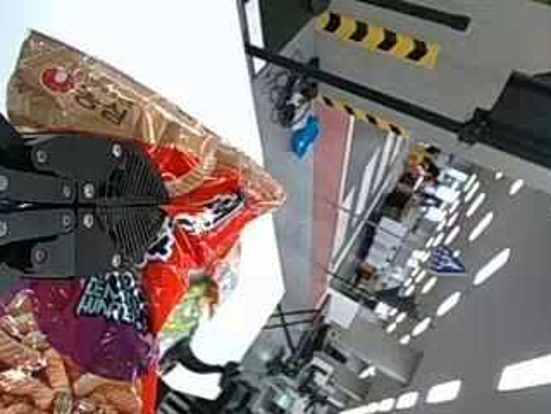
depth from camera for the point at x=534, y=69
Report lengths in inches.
Roughly 79.3 inches.
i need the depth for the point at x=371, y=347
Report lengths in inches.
It's 308.5 inches away.
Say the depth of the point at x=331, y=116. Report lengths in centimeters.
About 351.8 centimeters from the camera.
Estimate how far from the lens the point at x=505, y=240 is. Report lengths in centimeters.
687.4 centimeters from the camera.
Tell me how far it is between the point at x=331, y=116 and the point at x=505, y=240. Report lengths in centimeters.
My estimate is 524.9 centimeters.
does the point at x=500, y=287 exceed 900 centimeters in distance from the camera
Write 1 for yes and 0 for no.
0
